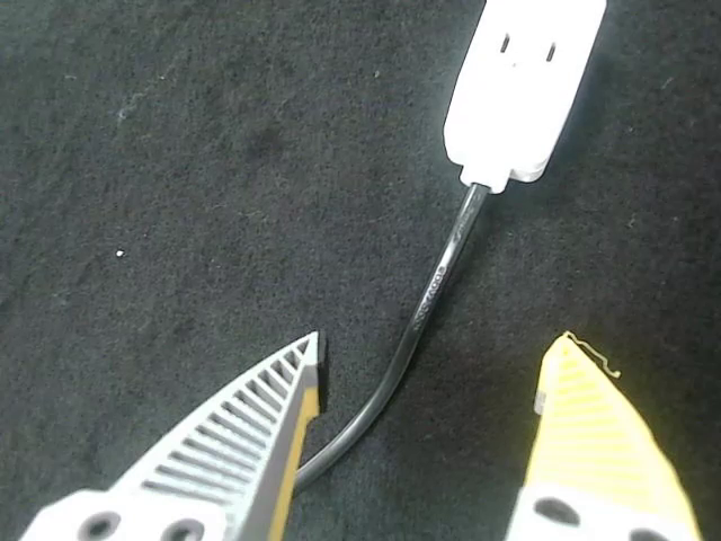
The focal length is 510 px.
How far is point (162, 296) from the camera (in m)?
0.17
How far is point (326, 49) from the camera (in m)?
0.17
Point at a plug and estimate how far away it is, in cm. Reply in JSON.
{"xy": [526, 59], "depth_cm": 13.5}
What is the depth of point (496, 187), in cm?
13.8
